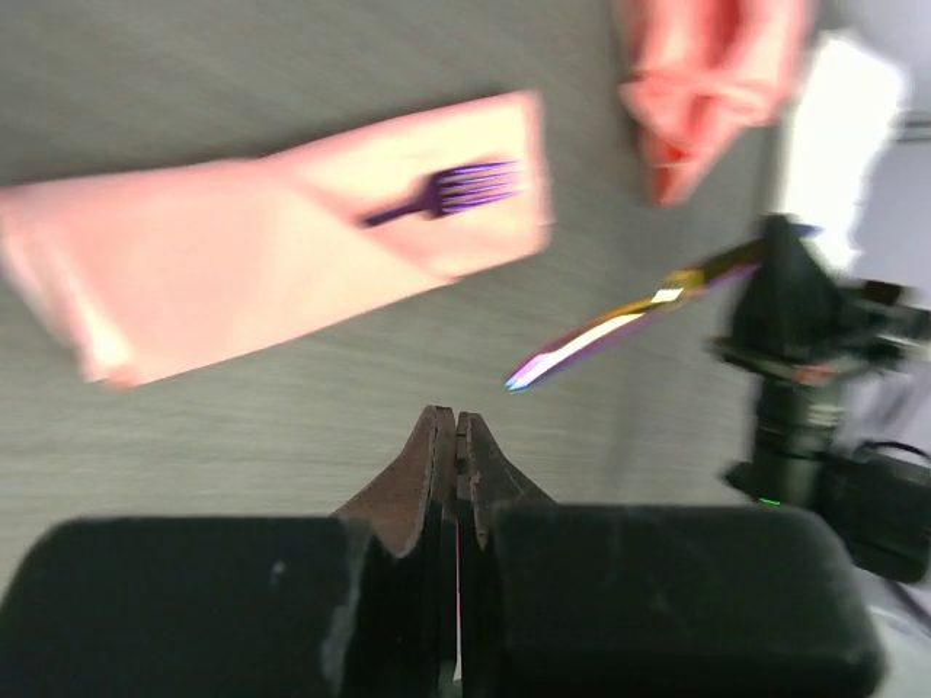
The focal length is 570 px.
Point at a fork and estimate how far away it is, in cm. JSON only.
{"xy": [454, 189], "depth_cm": 30.7}
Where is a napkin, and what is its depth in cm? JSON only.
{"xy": [166, 272], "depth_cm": 23.1}
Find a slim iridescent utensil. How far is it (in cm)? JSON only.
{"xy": [735, 262], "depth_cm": 31.9}
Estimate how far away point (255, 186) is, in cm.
24.3
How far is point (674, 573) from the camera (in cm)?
3.2
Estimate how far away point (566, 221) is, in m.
0.396
